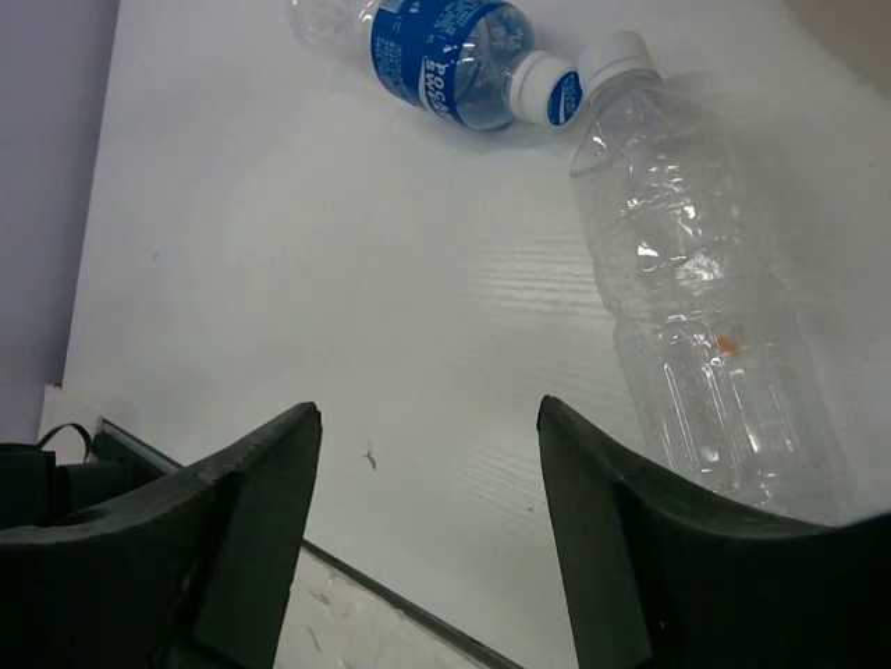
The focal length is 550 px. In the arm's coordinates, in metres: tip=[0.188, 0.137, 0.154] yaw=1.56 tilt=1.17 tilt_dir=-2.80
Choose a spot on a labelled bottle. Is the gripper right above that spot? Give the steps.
Labelled bottle: pixel (710, 342)
Where the gripper would land: (621, 416)
Error right in the picture ~ 0.046 m
Error up in the picture ~ 0.026 m
Picture right, in the arm's axes = (cos(yaw), sin(yaw)) = (cos(1.56), sin(1.56)) = (0.011, 1.000)
Picture up, in the arm's axes = (-sin(yaw), cos(yaw)) = (-1.000, 0.011)
Move = error right * picture right + error up * picture up = 0.046 * (0.011, 1.000) + 0.026 * (-1.000, 0.011) = (-0.025, 0.046) m
New position = tip + move = (0.188, 0.137) + (-0.025, 0.046) = (0.163, 0.183) m
Length of the move = sqrt((-0.025)**2 + 0.046**2) = 0.052 m
Lined up (within 0.02 m)? 0.052 >= 0.02, so no
